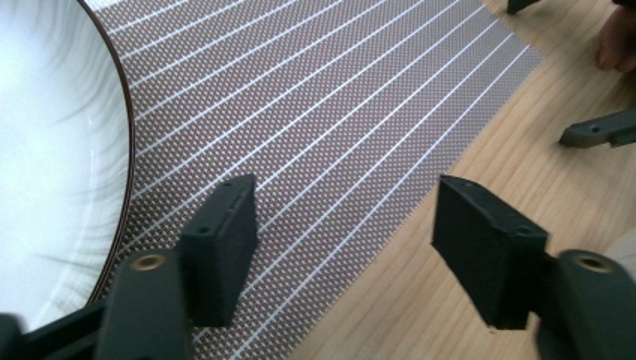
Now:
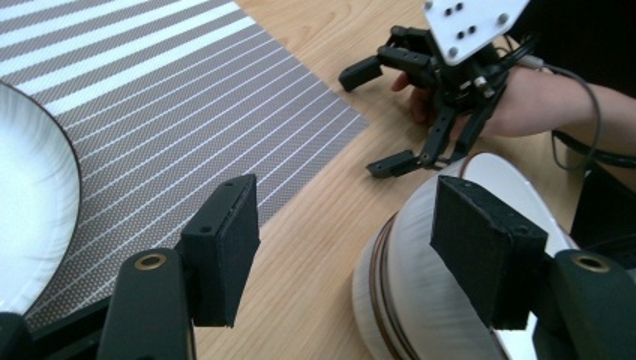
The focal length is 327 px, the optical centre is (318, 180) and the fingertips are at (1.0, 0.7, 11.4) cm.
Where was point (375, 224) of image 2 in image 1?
[568, 216]
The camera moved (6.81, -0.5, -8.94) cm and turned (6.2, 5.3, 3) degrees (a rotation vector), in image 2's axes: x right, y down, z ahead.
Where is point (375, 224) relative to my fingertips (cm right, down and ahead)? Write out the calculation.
Match in image 1: (568, 216)
Lens distortion: small
Corrected for the turn = (568, 216) rotated by (-6.2, -5.3, -3) degrees = (529, 237)
Shift in x = 529 - 375 = 154 px
Pixels from centre = 529 - 318 = 211 px
Depth = (focal length * move right - pixels from centre * move ahead) / shift = (327 * 6.81 - 211 * (-8.94)) / 154 = (2226.87 - (-1886.34)) / 154 = 4113.21 / 154 = 26.7 cm
Right of the camera = (x - centre x) * depth / focal length = (375 - 318) * 26.7 / 327 = 4.7 cm
Down from the camera = (y - centre y) * depth / focal length = (224 - 180) * 26.7 / 327 = 3.6 cm
Offset = (right, down, depth) - fingertips = (4.7, 3.6, 26.7) - (1.0, 0.7, 11.4) = (3.7, 2.9, 15.3) cm
If I closed now, would that point be between the fingertips? no
